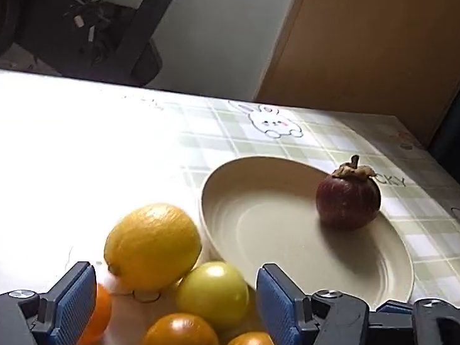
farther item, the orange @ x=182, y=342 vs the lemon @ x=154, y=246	The lemon.
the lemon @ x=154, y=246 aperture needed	60 mm.
